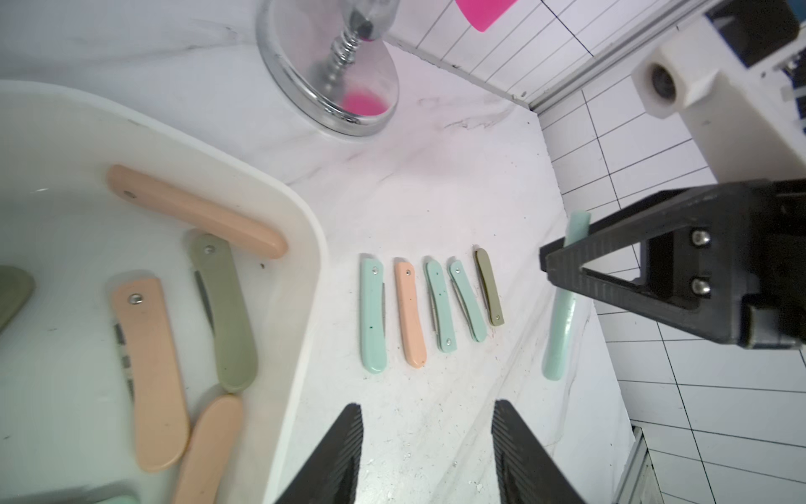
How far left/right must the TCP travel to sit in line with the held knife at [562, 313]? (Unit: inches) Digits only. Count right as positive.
3.3
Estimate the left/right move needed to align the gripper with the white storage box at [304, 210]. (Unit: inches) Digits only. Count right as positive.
-2.8
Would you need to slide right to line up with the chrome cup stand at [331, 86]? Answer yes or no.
No
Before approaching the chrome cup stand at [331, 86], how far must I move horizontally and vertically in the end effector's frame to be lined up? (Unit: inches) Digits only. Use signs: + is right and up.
[-3.3, 3.9]
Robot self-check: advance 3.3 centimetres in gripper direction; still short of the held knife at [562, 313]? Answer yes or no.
Yes
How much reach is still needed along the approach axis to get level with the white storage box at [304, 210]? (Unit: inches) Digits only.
4.3
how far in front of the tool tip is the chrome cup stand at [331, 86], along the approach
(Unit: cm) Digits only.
25.2
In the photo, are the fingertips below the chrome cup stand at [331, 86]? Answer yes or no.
Yes
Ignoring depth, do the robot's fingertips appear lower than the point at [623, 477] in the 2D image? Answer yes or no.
No
